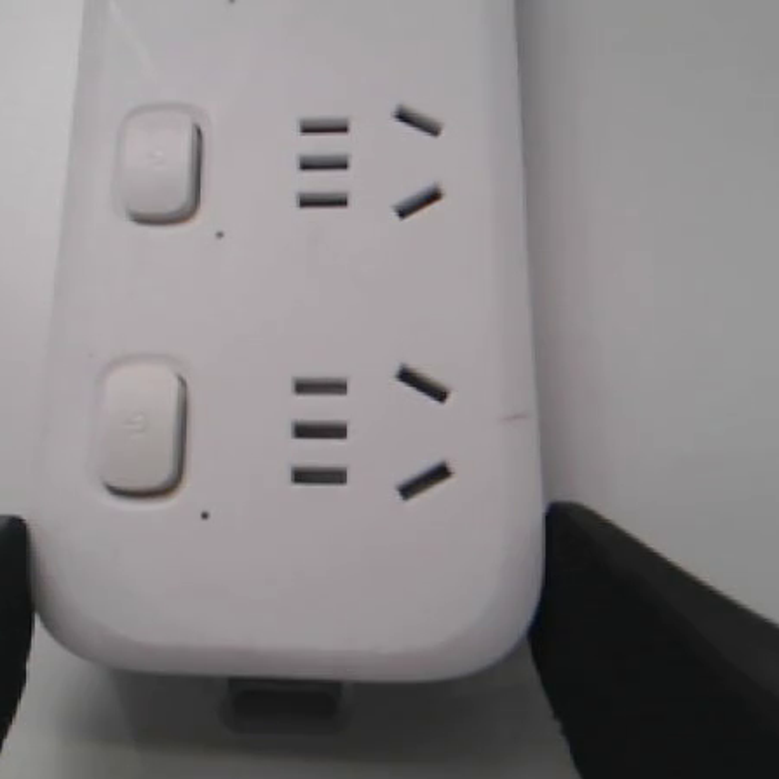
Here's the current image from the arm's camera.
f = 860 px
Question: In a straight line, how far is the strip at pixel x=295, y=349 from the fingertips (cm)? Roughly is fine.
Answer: 4cm

